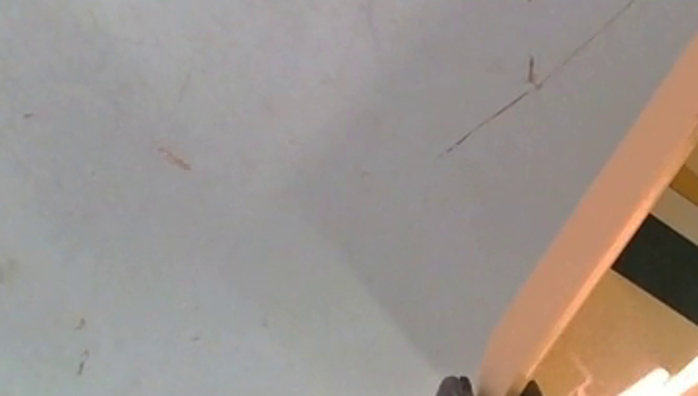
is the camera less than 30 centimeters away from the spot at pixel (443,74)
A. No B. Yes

B. Yes

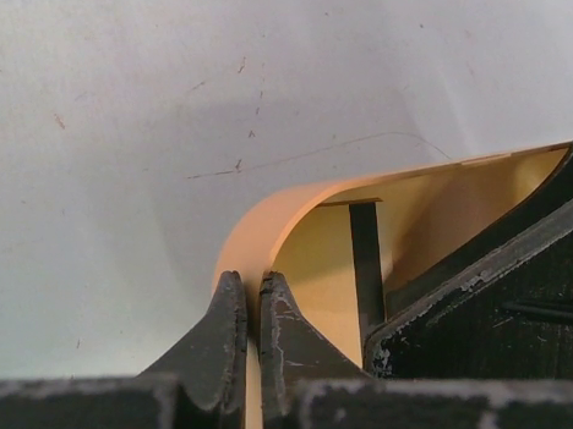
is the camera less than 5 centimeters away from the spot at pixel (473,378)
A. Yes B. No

B. No

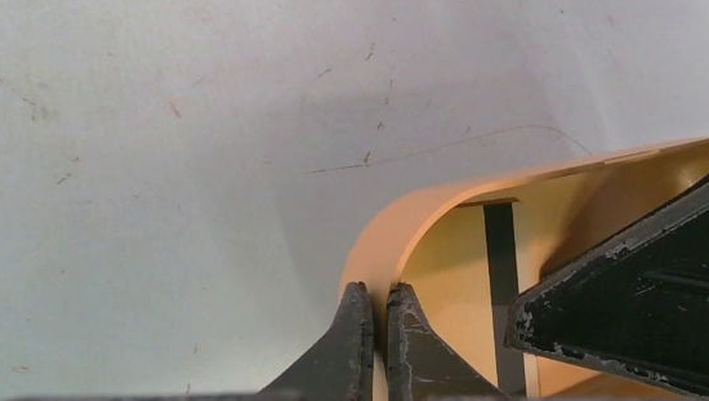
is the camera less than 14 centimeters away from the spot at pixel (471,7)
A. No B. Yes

A. No

